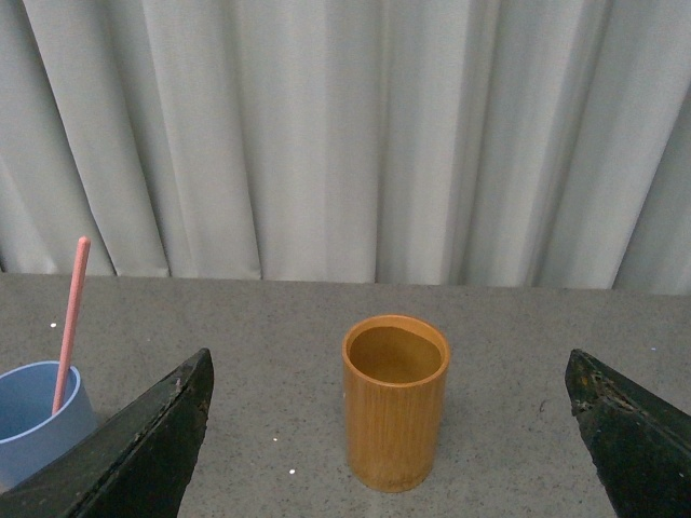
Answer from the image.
Which one is deeper in the image, the spot at pixel 289,117 or the spot at pixel 59,242? Return JSON.
Answer: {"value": "spot at pixel 59,242"}
Checking: how far is the spot at pixel 624,180 from my camera right now? I need it in cm. Roughly is fine. Return JSON.
Answer: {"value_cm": 56}
What's the depth to the spot at pixel 504,167? I need it in cm. Roughly is fine. Return JSON.
Answer: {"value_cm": 58}
Going by depth from the camera, is the spot at pixel 146,445 the nearer one relative to the spot at pixel 147,373? Return JSON.
Answer: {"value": true}
Depth reading at the spot at pixel 357,160? I need it in cm. Roughly is fine. Return JSON.
Answer: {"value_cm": 55}
